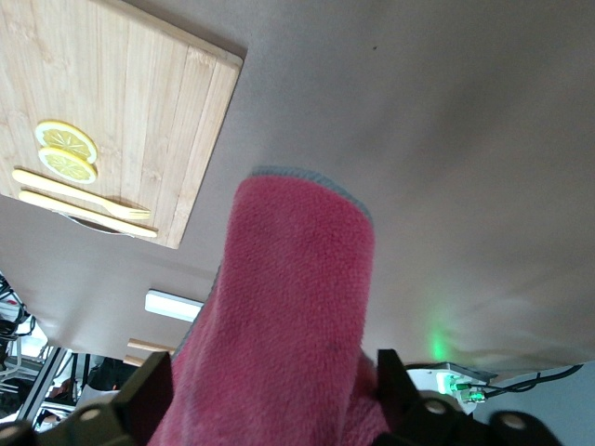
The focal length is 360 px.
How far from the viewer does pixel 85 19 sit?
261 millimetres

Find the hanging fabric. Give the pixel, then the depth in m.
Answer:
[278, 316], 0.141 m

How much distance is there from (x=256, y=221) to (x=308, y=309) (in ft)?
0.149

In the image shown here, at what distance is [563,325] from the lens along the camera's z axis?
589 mm

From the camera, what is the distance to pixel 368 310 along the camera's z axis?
659mm

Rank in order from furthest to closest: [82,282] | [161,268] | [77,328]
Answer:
[77,328]
[82,282]
[161,268]

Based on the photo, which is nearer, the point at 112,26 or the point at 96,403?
the point at 96,403

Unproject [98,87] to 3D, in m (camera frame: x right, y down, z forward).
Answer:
(-0.174, -0.118, 0.308)

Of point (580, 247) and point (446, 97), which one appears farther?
point (580, 247)

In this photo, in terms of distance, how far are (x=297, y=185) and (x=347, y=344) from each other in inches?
2.82

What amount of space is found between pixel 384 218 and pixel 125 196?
0.311m

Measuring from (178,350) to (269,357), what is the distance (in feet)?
0.212

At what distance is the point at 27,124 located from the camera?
355 mm

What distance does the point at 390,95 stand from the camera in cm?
29.8

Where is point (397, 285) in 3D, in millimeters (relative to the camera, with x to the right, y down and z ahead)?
(152, 95, 558)

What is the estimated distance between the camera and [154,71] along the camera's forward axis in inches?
11.45

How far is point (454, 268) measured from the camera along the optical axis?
0.495 m

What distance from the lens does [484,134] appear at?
0.316 metres
